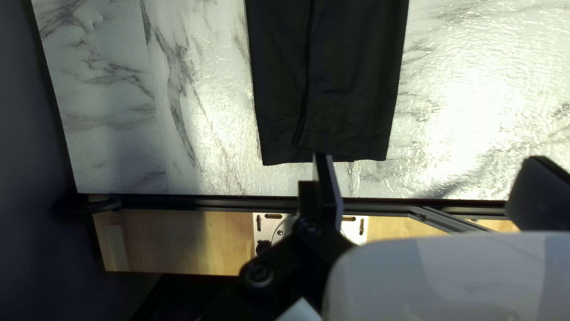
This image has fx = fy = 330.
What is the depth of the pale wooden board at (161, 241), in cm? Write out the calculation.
Actual size: about 28.1 cm
Edges: (98, 239), (252, 244)
Size in the image = sqrt((252 - 98)^2 + (244 - 239)^2) = 154 px
Depth = focal length * actual size / size in the image = 330 * 28.1 / 154 = 60.2 cm
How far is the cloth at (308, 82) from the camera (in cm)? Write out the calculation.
Actual size: about 19.9 cm
Edges: (252, 82), (397, 82)
Size in the image = 397 - 252 = 145 px
Depth = focal length * actual size / size in the image = 330 * 19.9 / 145 = 45.3 cm
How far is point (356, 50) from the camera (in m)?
0.435
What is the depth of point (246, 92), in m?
0.470
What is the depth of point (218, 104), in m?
0.479
